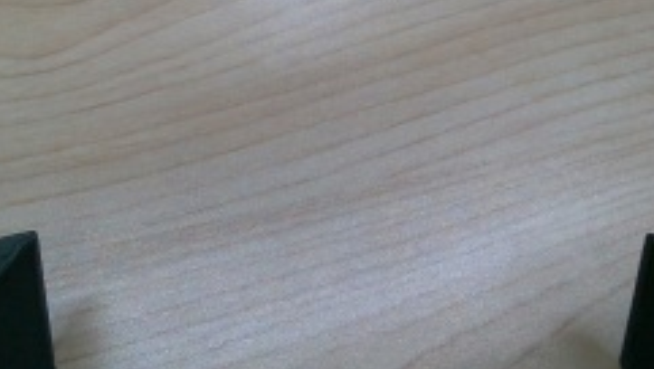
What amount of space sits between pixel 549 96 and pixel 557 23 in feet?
0.068

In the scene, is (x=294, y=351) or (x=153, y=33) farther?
(x=153, y=33)

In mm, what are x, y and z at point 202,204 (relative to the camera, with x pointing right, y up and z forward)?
(-23, -4, 108)

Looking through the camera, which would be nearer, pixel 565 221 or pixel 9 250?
pixel 9 250

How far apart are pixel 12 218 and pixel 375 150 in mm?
70

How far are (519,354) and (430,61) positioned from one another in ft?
0.206

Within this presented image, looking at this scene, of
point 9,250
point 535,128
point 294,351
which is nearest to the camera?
point 9,250

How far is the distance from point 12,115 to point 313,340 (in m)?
0.075

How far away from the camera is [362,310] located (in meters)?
0.100

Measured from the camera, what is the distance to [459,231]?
0.358 feet

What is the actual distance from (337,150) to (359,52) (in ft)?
0.083

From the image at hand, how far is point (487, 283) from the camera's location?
4.11 inches

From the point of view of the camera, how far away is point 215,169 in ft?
0.368

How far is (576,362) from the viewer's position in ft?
0.322

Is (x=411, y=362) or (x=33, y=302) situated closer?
(x=33, y=302)

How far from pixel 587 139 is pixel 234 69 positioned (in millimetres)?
73

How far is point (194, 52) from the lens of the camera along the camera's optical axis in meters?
0.126

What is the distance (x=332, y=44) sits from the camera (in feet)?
0.424

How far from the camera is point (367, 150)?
0.382 ft

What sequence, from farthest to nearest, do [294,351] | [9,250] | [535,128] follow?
[535,128] > [294,351] > [9,250]

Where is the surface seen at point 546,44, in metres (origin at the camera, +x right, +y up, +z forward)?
(0.047, 0.030, 0.133)

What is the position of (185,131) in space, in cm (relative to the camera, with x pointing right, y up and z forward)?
(-2.8, 1.0, 11.6)

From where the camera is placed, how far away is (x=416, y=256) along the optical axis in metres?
0.106
